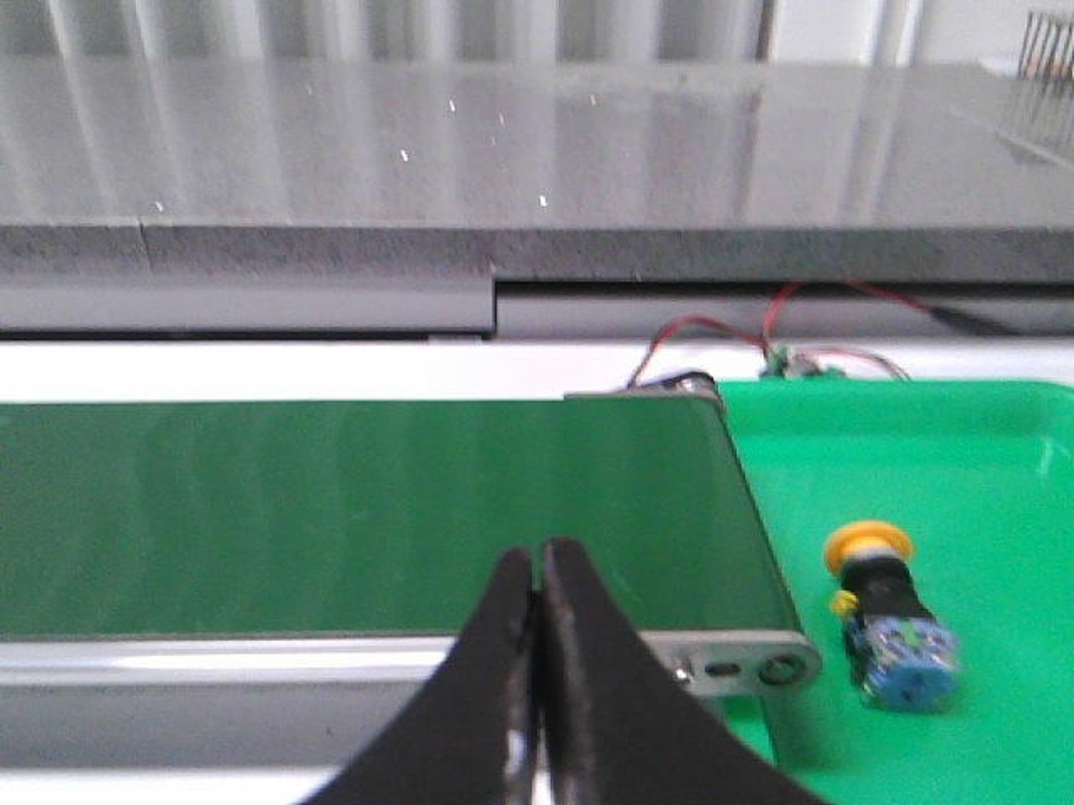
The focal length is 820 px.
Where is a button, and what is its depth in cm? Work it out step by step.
Location: (885, 612)
Opposite edges: (867, 522), (918, 711)
Span in pixels = sqrt((918 - 867)^2 + (711 - 522)^2) = 196 px
True span ≈ 8.0 cm
Distance = focal length * true span / span in pixels = 820 * 8.0 / 196 = 33.5 cm
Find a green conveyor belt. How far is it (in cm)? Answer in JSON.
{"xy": [354, 512], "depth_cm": 33.2}
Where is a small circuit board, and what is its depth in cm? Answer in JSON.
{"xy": [779, 361], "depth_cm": 55.4}
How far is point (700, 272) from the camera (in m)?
0.56
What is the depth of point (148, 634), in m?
0.28
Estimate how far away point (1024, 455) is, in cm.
47.6
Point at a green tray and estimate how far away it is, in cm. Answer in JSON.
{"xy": [974, 487], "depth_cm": 45.3}
